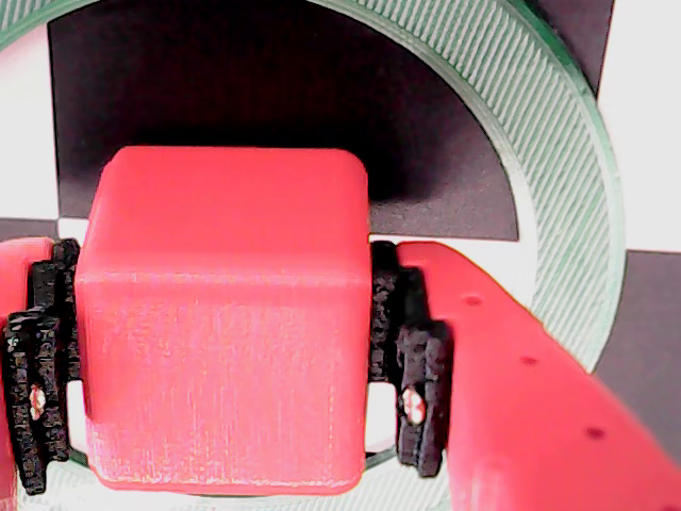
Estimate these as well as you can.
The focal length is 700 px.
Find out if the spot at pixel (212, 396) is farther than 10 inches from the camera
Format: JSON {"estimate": false}
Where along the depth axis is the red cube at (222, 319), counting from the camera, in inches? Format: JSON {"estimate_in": 4.4}
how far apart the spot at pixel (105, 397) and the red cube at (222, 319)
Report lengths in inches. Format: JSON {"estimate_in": 1.0}
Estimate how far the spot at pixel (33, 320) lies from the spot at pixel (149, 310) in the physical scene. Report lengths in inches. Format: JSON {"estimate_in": 0.7}
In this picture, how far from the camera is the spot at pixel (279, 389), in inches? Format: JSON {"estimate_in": 4.6}
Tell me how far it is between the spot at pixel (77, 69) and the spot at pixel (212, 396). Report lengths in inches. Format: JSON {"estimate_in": 3.0}
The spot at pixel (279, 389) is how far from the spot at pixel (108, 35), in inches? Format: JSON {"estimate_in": 3.1}
